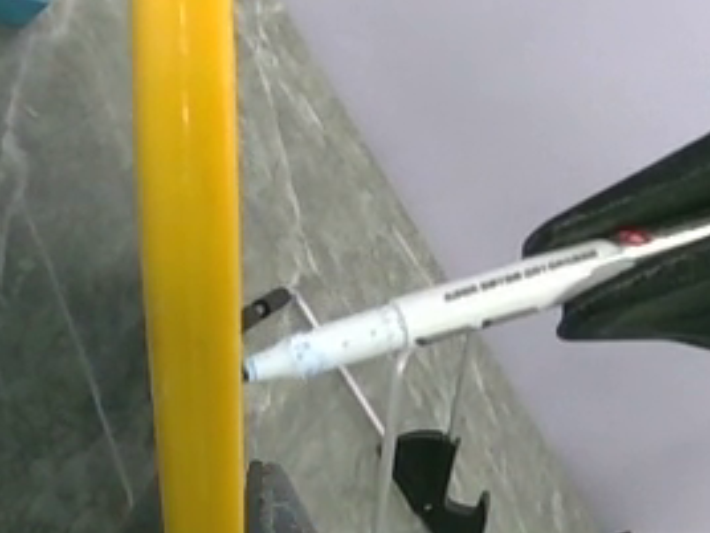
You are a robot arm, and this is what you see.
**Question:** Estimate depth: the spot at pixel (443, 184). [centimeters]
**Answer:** 79.8 centimeters

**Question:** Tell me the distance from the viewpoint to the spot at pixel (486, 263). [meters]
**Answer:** 0.805 meters

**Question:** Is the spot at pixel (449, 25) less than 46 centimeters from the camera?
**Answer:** no

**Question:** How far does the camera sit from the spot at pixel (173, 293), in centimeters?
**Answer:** 6.8 centimeters

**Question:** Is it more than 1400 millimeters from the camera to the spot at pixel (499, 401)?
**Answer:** no

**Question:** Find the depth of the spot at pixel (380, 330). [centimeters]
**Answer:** 18.8 centimeters

